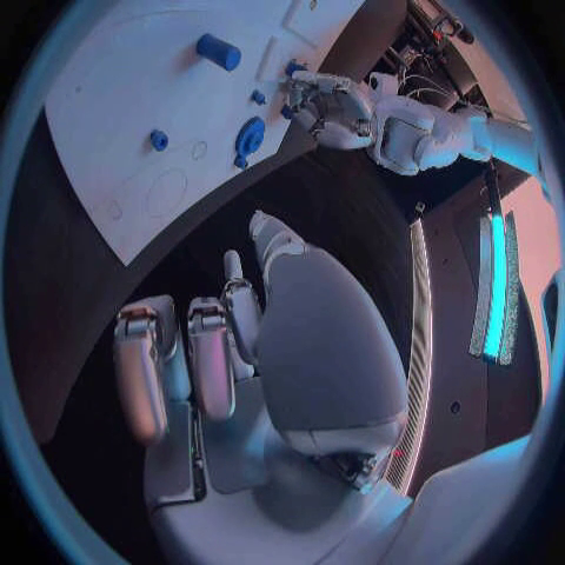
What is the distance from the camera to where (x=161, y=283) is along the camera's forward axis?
26.1cm

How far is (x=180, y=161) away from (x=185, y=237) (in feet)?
0.556

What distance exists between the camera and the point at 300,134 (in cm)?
40.1

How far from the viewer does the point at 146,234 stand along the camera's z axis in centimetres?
17.3

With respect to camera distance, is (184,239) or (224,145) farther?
(184,239)

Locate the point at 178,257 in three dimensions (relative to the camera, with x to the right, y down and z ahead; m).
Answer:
(-0.203, -0.041, 0.285)

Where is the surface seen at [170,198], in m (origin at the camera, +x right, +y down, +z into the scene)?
(-0.146, -0.092, 0.175)

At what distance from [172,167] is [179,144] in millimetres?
25

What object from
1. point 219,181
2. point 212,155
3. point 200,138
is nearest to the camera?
point 200,138

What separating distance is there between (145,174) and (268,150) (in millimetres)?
286

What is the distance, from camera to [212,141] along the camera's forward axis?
17.1 cm

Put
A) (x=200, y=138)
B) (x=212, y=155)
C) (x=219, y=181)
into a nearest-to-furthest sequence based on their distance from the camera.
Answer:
(x=200, y=138) → (x=212, y=155) → (x=219, y=181)

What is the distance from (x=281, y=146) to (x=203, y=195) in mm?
258

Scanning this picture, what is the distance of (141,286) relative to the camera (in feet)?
0.753

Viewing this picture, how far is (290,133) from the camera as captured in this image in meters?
0.346

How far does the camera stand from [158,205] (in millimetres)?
162

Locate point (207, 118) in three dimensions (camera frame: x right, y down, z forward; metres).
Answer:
(-0.081, -0.152, 0.135)

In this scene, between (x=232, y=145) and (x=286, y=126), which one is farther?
(x=286, y=126)

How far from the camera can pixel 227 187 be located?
0.312 meters

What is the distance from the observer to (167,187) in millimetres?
158

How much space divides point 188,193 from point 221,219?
0.505 feet

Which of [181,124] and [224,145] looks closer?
[181,124]

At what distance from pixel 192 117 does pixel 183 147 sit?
3.2 cm
